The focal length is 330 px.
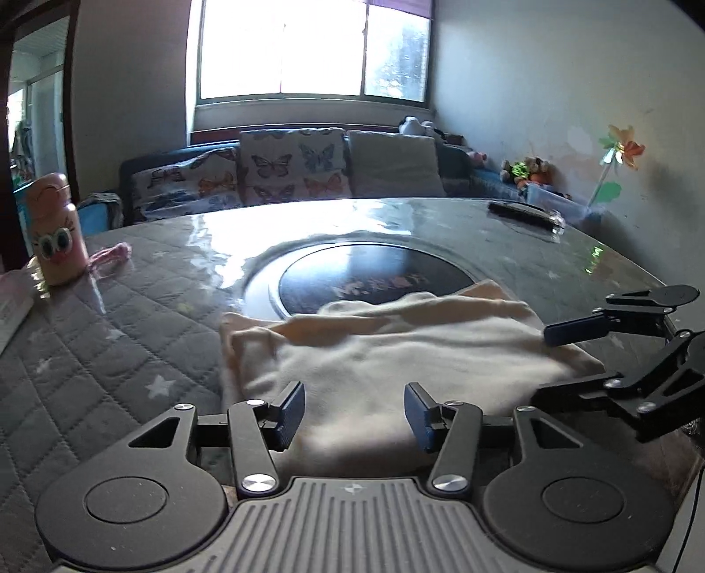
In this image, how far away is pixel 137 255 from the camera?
1.259ft

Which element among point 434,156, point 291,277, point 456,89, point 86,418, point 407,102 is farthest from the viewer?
point 407,102

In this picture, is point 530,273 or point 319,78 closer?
point 530,273

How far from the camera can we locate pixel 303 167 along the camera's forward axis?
64.99 inches

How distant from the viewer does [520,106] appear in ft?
5.527

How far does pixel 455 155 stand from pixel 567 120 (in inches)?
33.03

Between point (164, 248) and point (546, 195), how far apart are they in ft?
5.724

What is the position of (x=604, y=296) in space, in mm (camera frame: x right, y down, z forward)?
(352, -18, 367)

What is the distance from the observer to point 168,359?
0.225m

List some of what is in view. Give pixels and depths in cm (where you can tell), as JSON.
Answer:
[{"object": "round table", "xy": [132, 309], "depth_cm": 27.7}, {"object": "sofa", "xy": [287, 172], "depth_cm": 163.1}, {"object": "dark circular inset", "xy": [375, 273], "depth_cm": 37.0}, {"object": "bright window", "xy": [309, 49]}]

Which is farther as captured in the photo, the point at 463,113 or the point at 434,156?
the point at 463,113

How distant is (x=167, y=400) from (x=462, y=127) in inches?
109.53

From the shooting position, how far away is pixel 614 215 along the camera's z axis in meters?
1.238

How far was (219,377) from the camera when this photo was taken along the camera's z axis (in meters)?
0.217

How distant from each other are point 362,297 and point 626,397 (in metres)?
0.250

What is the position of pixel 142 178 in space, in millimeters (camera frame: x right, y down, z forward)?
(-1118, -689, 1363)

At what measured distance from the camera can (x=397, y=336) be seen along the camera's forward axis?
0.788ft

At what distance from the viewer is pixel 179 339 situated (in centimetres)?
24.7
